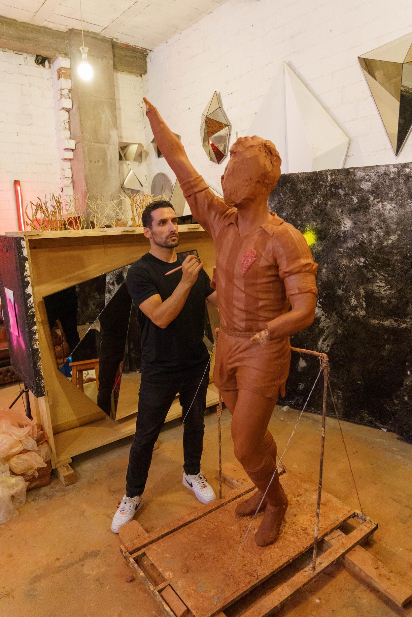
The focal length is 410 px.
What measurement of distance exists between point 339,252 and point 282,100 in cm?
151

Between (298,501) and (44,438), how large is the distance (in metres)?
1.74

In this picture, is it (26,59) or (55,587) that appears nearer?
(55,587)

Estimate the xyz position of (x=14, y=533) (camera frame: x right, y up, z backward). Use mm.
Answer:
(-1084, -1276, -2334)

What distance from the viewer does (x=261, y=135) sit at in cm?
393

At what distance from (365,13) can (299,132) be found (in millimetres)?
916

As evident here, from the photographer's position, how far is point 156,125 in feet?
5.86

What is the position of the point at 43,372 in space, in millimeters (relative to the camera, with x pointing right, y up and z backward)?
(-1087, -431, -2754)

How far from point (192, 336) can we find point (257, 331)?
74cm

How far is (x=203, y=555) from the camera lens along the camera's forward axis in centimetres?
195

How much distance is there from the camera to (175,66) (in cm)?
491

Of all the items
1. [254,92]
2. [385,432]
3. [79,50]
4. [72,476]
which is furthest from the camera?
[79,50]

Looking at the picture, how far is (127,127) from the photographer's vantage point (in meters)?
5.50

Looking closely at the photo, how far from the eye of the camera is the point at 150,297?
7.19 feet

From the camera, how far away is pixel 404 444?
10.3 feet

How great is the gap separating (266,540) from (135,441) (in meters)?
0.87

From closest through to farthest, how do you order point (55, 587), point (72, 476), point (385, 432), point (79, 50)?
point (55, 587) → point (72, 476) → point (385, 432) → point (79, 50)

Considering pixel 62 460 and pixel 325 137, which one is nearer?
pixel 62 460

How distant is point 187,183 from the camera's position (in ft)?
5.93

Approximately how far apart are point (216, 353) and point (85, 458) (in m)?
1.75

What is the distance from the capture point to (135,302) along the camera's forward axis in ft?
7.52

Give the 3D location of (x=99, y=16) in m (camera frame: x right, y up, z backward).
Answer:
(-1.14, 3.15, -4.45)

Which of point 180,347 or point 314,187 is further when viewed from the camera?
point 314,187
